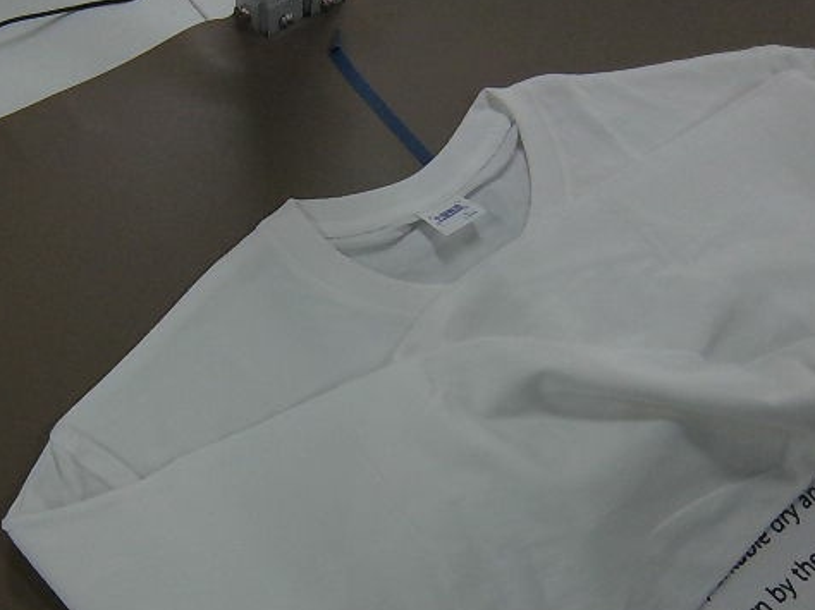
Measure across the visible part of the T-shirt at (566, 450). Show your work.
Real size ≈ 28.4 cm
Opposite edges: (314, 201), (708, 590)
Apparent size = √((708 − 314)² + (590 − 201)²) = 554 px
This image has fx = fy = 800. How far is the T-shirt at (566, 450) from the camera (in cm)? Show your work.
Depth = focal length × real size ÷ apparent size = 800 × 28.4 ÷ 554 = 41.0 cm
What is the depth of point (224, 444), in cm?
39.1
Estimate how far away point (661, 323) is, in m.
0.436
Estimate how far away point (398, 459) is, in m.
0.393
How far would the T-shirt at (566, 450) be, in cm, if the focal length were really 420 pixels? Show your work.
Depth = focal length × real size ÷ apparent size = 420 × 28.4 ÷ 554 = 21.5 cm
